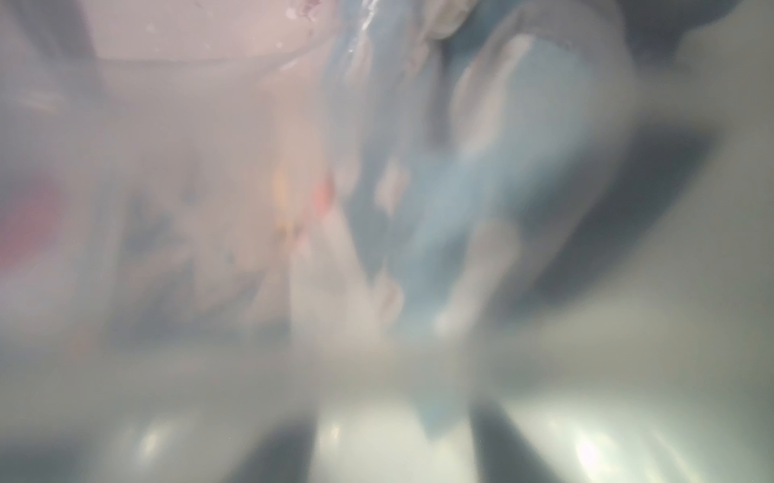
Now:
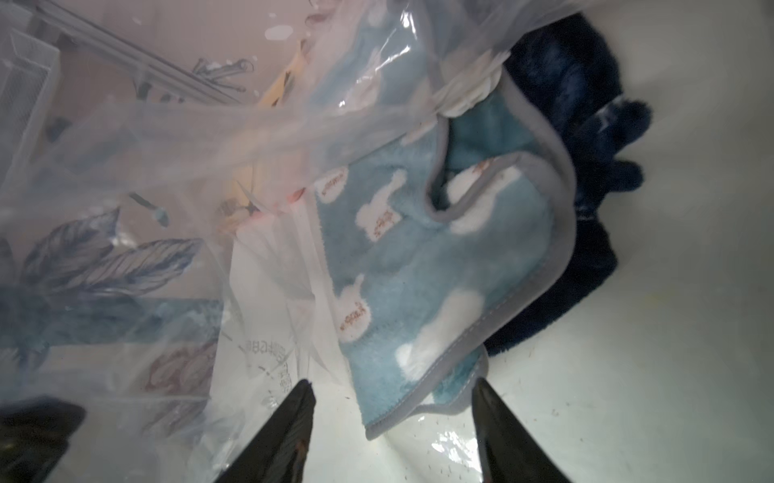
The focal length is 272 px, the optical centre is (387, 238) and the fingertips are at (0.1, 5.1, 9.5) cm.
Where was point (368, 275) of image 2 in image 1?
[392, 253]
